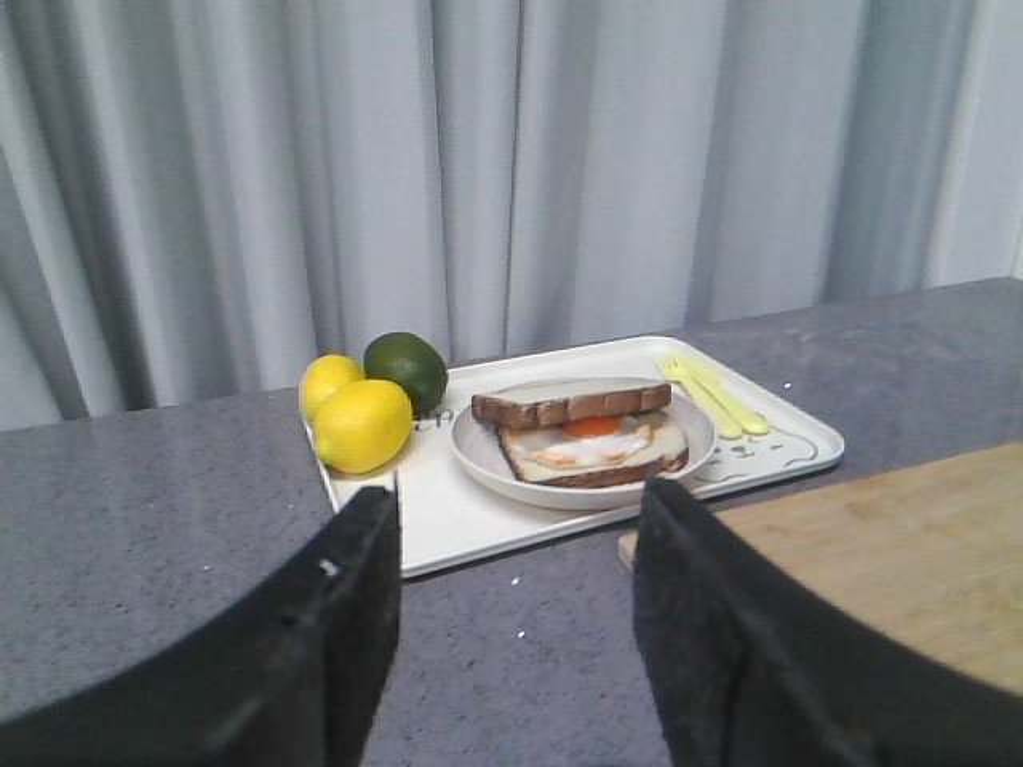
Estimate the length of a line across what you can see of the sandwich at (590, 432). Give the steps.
Real size ~ 13.8 cm
Opposite edges: (499, 441), (679, 425)
Apparent size = sqrt((679 - 499)**2 + (441 - 425)**2) = 181 px
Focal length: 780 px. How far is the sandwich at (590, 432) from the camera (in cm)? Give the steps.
Distance from the camera = focal length * real size / apparent size = 780 * 13.8 / 181 = 59.5 cm
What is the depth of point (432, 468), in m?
0.596
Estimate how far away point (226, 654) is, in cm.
7.1
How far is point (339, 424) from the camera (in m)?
0.563
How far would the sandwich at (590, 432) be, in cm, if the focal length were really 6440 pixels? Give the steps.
Distance from the camera = focal length * real size / apparent size = 6440 * 13.8 / 181 = 491.0 cm
